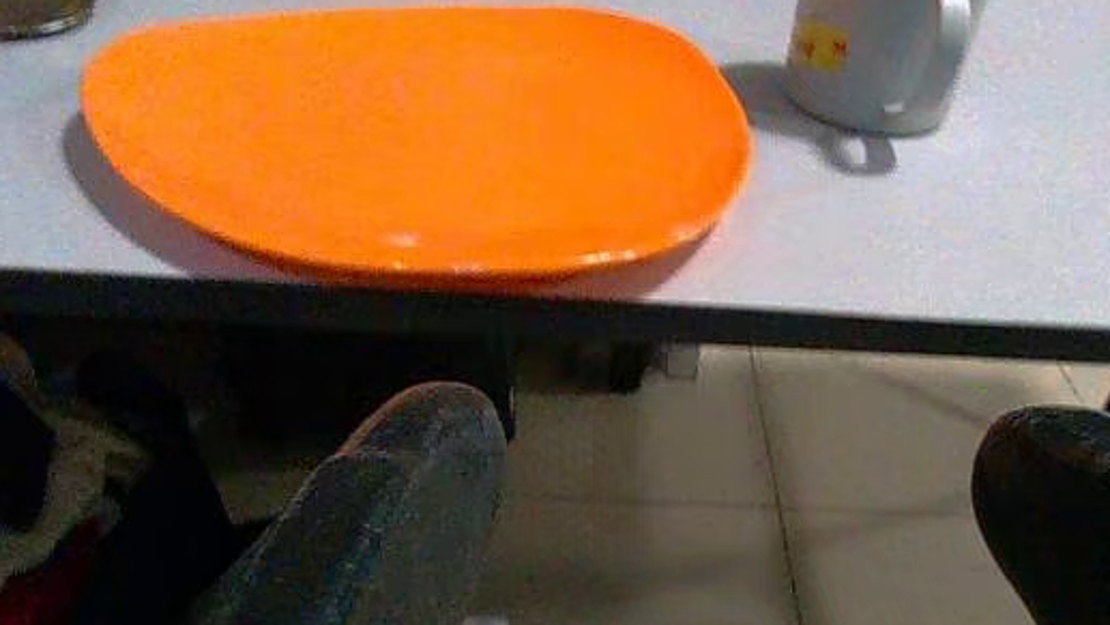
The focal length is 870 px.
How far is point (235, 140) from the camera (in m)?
0.29
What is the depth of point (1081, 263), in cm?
31.2
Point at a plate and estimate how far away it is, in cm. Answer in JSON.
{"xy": [411, 132], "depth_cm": 31.9}
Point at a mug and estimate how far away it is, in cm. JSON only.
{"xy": [896, 7], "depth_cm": 33.5}
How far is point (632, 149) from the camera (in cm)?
32.2
